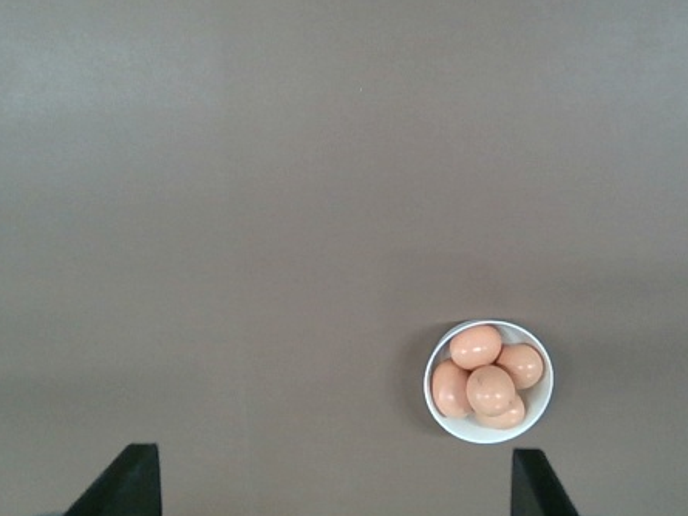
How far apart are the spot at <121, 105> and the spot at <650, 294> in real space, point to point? Approximately 527 mm.
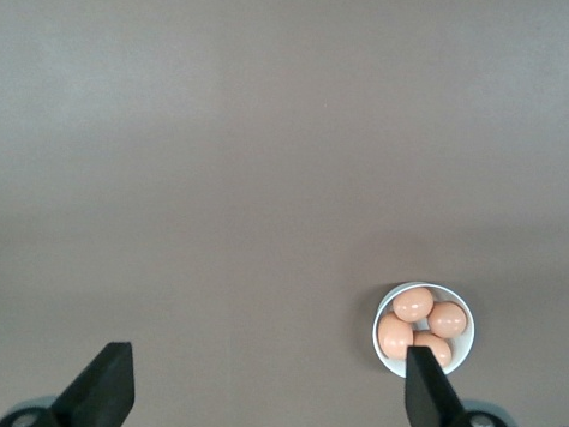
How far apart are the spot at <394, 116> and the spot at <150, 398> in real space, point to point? Approximately 469 mm.
